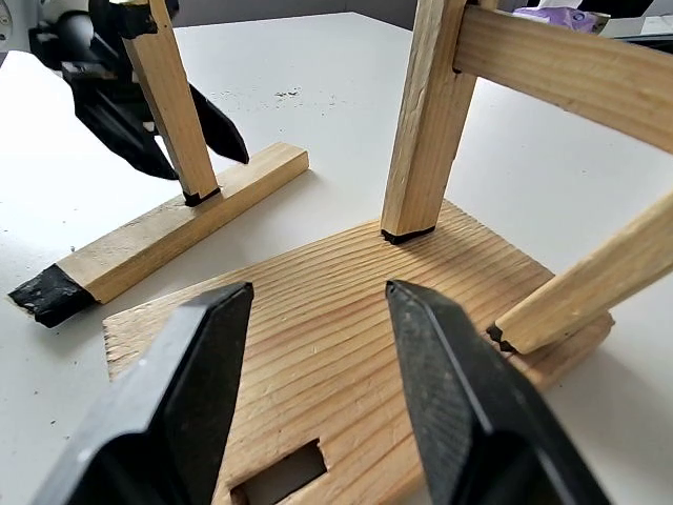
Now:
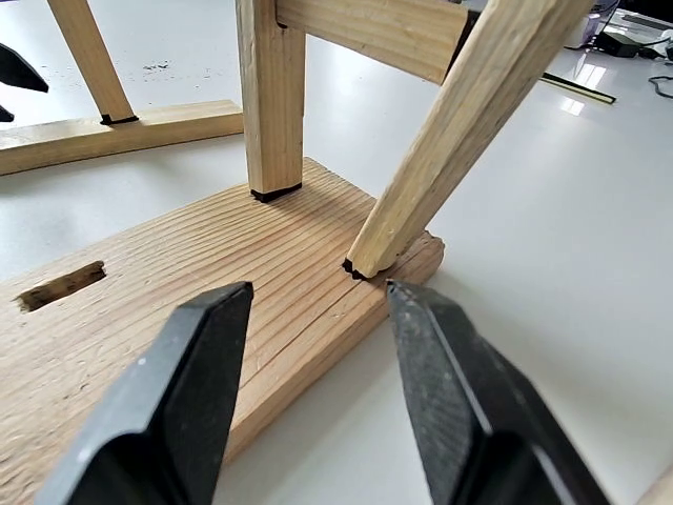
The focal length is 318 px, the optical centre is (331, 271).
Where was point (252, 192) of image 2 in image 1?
[383, 232]
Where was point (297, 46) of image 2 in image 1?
[465, 91]
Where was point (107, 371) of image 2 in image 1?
[247, 414]
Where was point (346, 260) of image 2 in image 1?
[493, 326]
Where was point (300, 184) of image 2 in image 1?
[433, 227]
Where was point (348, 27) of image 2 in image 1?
[553, 79]
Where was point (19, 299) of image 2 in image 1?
hidden
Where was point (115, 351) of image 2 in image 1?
[254, 392]
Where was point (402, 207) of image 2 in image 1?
[597, 290]
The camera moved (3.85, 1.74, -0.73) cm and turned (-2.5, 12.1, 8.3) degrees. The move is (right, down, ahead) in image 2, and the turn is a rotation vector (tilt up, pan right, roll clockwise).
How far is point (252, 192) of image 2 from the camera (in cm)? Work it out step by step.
Match in image 1: (383, 232)
Lens distortion: small
Corrected for the turn = (383, 232) rotated by (2.5, -12.1, -8.3) degrees = (309, 216)
Parallax in x = 309 - 252 = 57 px
Pixels from centre = 309 - 331 = -22 px
Depth = (focal length * move right - pixels from centre * move ahead) / parallax = (318 * 3.85 - (-22) * (-0.73)) / 57 = (1224.3 - 16.06) / 57 = 1208.24 / 57 = 21.2 cm
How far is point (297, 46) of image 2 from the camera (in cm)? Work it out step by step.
Match in image 1: (465, 91)
Lens distortion: small
Corrected for the turn = (465, 91) rotated by (2.5, -12.1, -8.3) degrees = (367, 70)
Parallax in x = 367 - 297 = 70 px
Pixels from centre = 367 - 331 = 36 px
Depth = (focal length * move right - pixels from centre * move ahead) / parallax = (318 * 3.85 - 36 * (-0.73)) / 70 = (1224.3 - (-26.28)) / 70 = 1250.58 / 70 = 17.9 cm
